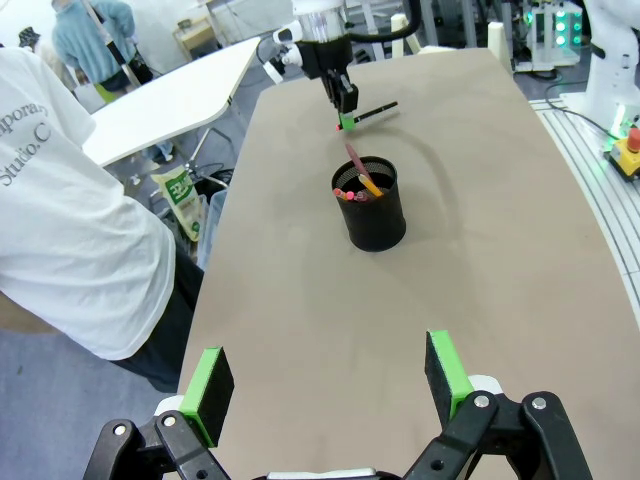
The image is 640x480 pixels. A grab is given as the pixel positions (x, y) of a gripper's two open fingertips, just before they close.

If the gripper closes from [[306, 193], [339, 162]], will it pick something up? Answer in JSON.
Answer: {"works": false, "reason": "misses"}

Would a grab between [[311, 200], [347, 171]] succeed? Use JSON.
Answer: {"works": false, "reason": "finger_hits_object"}

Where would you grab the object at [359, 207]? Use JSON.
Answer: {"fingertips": [[333, 210], [376, 175]]}

